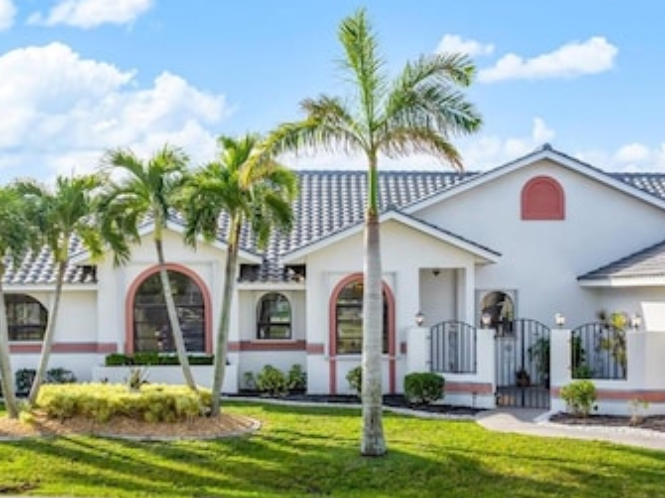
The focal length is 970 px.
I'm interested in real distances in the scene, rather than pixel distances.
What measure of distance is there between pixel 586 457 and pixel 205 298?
39.0 feet

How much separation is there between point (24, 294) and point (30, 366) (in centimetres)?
186

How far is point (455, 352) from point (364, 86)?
28.9ft

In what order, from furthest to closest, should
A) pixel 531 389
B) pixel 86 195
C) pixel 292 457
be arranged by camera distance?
pixel 531 389 → pixel 86 195 → pixel 292 457

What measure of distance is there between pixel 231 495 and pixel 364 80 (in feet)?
22.2

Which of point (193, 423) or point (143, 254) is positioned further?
point (143, 254)

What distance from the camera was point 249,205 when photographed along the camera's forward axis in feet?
61.3

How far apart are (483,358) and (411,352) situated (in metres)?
2.02

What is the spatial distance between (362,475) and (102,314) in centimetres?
1141

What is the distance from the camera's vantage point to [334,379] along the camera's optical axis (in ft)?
78.0

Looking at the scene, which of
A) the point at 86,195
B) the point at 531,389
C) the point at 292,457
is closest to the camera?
the point at 292,457

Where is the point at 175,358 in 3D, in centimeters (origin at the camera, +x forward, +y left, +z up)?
(2426, 382, -269)

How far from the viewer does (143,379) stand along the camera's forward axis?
21.6 meters

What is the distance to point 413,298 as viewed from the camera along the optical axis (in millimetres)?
23607

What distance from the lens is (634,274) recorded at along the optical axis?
21.5m

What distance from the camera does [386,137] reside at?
1599 centimetres

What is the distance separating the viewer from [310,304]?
23.8m

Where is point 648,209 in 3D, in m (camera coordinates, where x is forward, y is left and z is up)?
(25.41, -8.41, 1.07)

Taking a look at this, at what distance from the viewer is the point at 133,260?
24.6 m

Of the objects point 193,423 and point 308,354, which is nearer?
point 193,423

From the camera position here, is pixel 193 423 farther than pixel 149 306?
No

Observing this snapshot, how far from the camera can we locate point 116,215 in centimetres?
2003

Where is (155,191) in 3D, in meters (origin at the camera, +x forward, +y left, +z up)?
(19.17, 3.37, 1.09)
